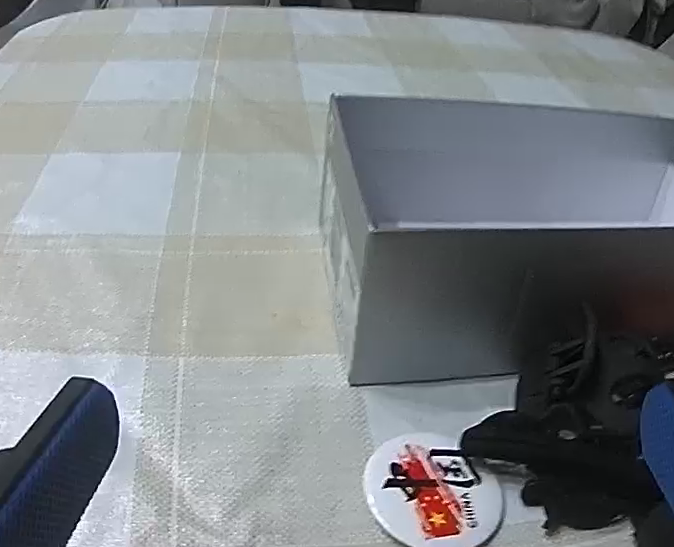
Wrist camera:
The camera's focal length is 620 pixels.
### what is distance of the spot at pixel column 524, row 406 to the camera
a: 0.195 meters
b: 0.325 meters
a: 0.195 meters

### what is distance of the spot at pixel column 286, row 403 to the camera
a: 0.362 meters
b: 0.202 meters
b: 0.202 meters

### what is distance of the spot at pixel column 359, row 496 to the camera
a: 0.371 meters
b: 0.176 meters
b: 0.176 meters

### what is distance of the spot at pixel column 558, row 16 to the camera
a: 1.154 meters
b: 0.536 meters
c: 0.249 meters
a: 1.154 meters

### what is distance of the spot at pixel column 632, row 539 to the camera
a: 0.406 meters
b: 0.164 meters
c: 0.258 meters
b: 0.164 meters

### what is distance of the spot at pixel column 333, row 79 to the camera
a: 0.709 meters
b: 0.430 meters
b: 0.430 meters

### how far is the spot at pixel column 333, row 79 from the spot at pixel column 632, row 539 in real life
a: 0.170 meters
b: 0.361 meters
b: 0.361 meters

